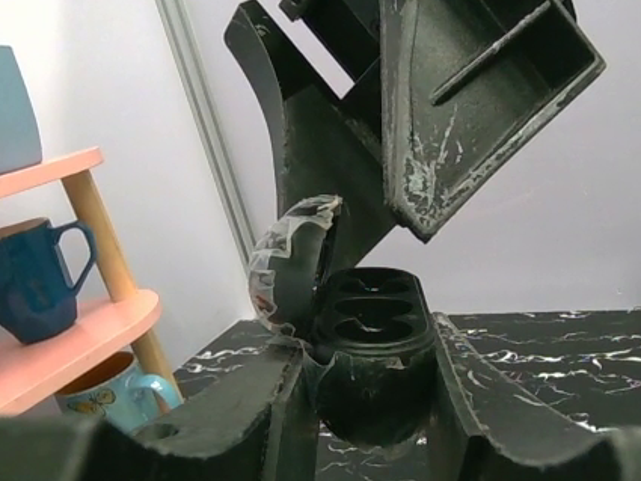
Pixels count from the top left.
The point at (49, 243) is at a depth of 60.7 centimeters.
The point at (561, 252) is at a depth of 80.3 centimeters.
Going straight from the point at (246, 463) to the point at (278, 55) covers 18.7 centimeters.
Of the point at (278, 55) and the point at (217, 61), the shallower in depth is the point at (278, 55).
